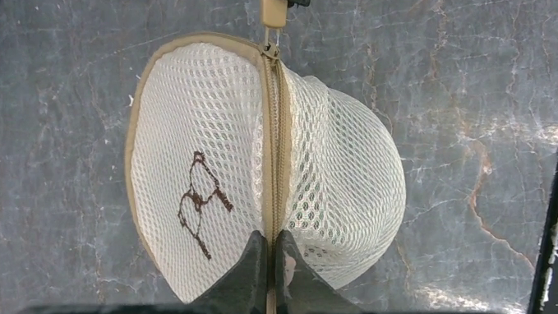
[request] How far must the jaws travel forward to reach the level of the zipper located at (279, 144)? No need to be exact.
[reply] Approx. 2 centimetres.
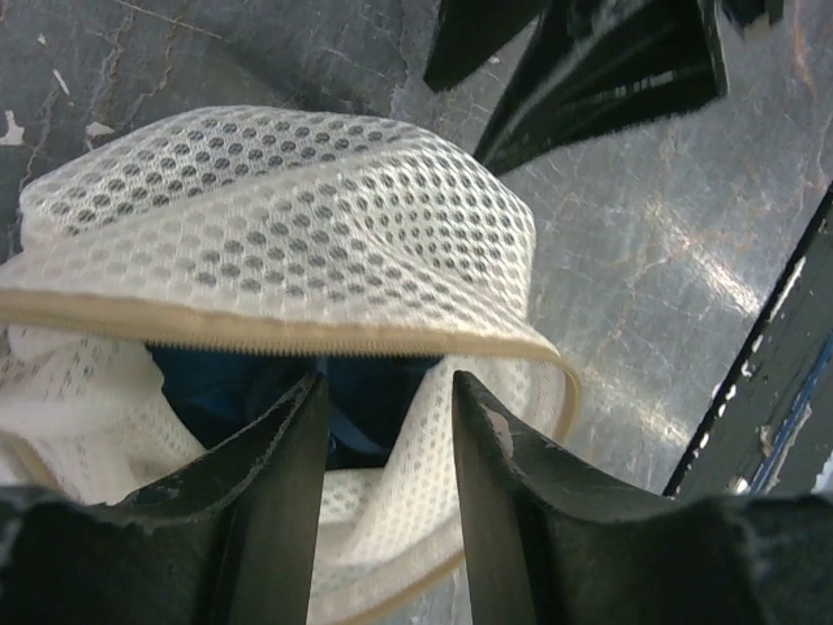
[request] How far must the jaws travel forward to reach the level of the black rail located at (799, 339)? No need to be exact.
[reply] Approx. 13 centimetres.
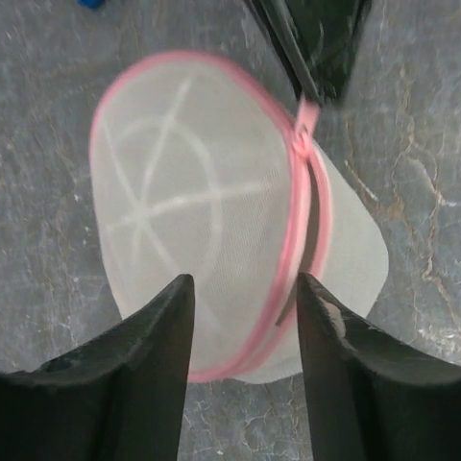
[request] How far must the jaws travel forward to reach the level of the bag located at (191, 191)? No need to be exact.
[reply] Approx. 5 centimetres.
